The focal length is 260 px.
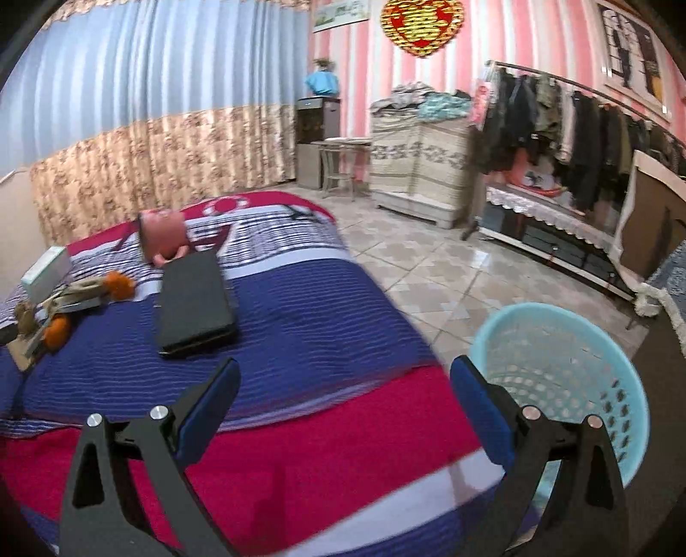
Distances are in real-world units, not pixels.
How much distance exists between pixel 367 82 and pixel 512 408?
2879 millimetres

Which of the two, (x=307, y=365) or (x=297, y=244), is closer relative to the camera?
(x=307, y=365)

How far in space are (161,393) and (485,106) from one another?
6.271 feet

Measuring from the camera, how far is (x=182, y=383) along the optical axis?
164 mm

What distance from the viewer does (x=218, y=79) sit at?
5.705 ft

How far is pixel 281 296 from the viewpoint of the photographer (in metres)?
0.255

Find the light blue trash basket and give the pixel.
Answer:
(570, 377)

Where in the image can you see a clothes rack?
[570,128]

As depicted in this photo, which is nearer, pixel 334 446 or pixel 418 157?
pixel 334 446

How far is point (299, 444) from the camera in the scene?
13.7 centimetres

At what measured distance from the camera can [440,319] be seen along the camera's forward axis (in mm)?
1002

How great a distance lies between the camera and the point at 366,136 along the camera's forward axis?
7.883 feet

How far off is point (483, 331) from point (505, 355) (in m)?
0.114

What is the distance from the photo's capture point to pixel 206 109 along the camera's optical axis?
183.7cm

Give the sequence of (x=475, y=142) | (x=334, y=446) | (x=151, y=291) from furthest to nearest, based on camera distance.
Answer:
(x=475, y=142) > (x=151, y=291) > (x=334, y=446)

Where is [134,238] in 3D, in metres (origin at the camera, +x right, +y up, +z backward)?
(-0.371, 0.077, -0.356)

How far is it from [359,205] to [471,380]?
2262 millimetres

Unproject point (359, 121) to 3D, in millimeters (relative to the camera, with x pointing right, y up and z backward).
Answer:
(165, 1650, -2372)

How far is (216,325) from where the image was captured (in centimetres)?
20.1
